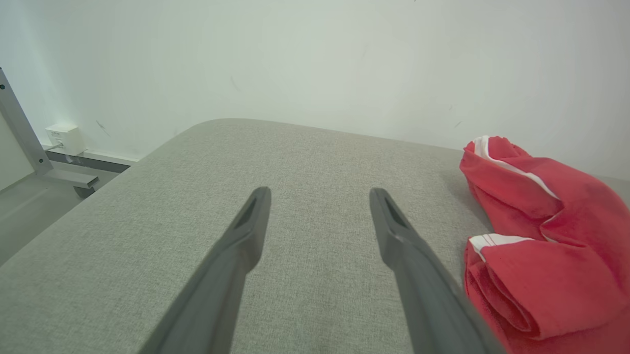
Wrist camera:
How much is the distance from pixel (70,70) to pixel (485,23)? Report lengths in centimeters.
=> 110.2 cm.
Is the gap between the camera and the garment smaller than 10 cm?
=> Nope.
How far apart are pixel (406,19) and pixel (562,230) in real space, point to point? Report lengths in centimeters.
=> 50.1 cm.
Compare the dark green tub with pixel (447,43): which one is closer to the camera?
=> No dark green tub in this image.
